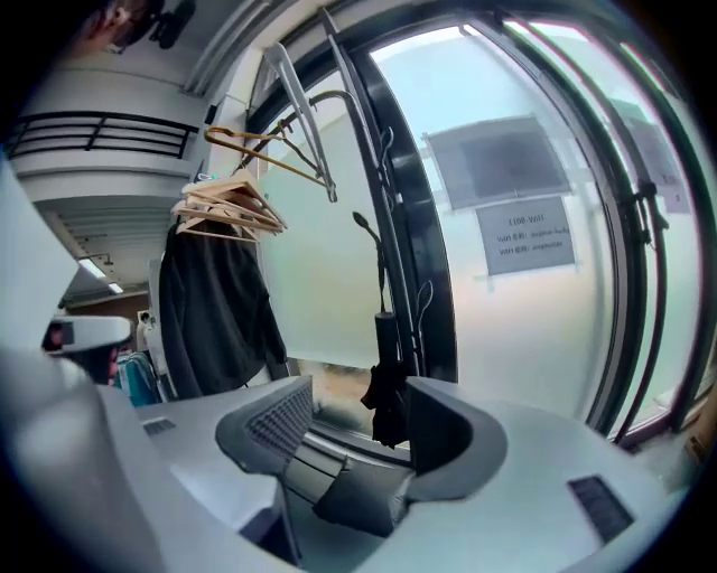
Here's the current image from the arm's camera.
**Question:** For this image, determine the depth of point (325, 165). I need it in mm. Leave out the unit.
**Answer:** 393

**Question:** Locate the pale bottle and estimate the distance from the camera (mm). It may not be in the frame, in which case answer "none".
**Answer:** none

